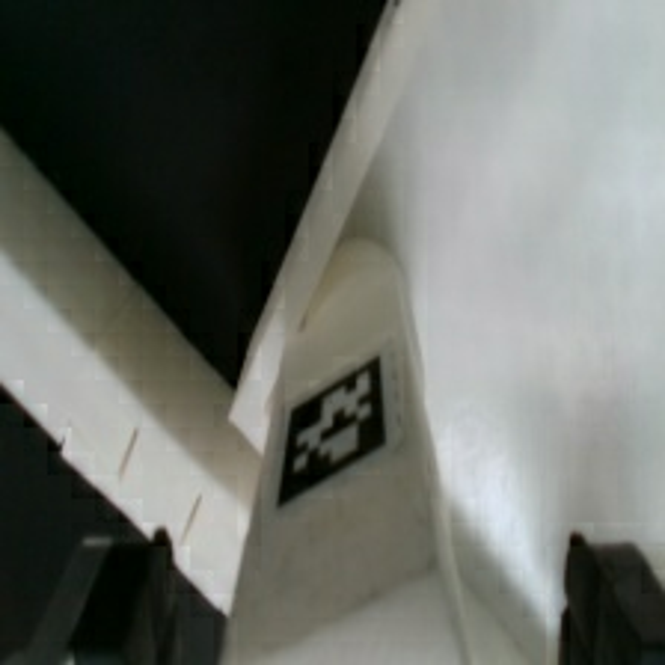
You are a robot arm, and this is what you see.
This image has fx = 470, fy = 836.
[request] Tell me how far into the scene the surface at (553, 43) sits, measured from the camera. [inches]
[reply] 5
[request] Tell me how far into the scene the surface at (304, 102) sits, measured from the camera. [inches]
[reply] 5
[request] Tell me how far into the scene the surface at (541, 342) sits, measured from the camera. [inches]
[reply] 6
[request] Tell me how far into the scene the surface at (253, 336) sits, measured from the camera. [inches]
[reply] 6
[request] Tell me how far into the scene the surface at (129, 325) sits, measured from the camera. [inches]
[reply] 5
